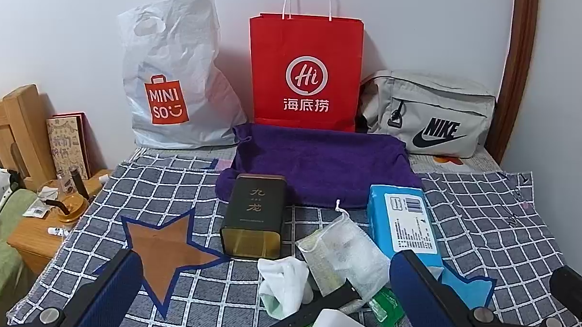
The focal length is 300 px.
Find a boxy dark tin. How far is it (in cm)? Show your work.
Pixel: (255, 219)
Endpoints: (225, 213), (284, 219)
Size in the image = √((284 - 225)² + (219 - 213)²) = 59 px
True size ≈ 7.8 cm
Depth = focal length · true size / size in the image = 300 · 7.8 / 59 = 39.7 cm
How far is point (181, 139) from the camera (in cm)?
60.7
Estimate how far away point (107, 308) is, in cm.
7.6
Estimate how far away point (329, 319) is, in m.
0.26
